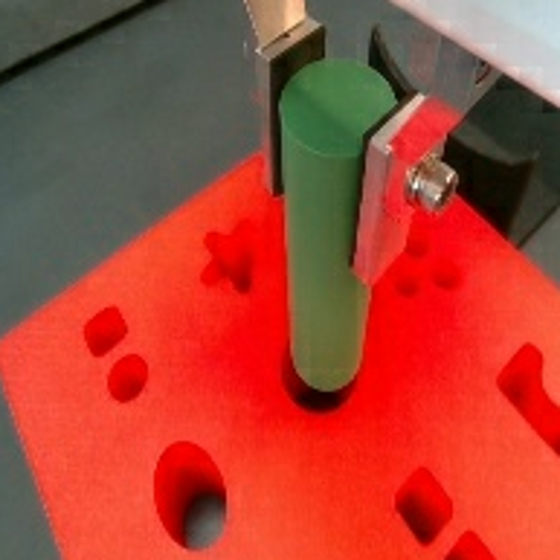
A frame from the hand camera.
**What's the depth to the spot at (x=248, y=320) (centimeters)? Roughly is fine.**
22 centimeters

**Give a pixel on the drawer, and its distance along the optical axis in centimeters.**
I can't see the drawer here.

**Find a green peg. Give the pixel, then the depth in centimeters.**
(x=326, y=221), 13 centimeters

